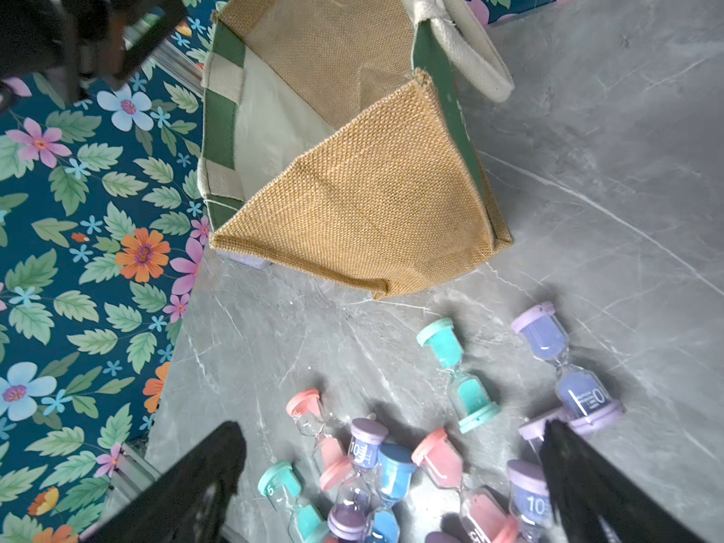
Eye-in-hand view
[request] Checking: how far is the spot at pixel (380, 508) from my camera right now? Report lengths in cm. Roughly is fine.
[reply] approximately 33 cm
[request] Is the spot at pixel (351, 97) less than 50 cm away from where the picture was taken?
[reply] yes
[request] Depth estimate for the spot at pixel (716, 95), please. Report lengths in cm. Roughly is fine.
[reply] approximately 26 cm
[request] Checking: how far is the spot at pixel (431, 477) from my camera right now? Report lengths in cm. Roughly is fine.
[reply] approximately 30 cm
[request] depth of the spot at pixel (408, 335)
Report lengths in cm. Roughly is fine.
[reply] approximately 38 cm
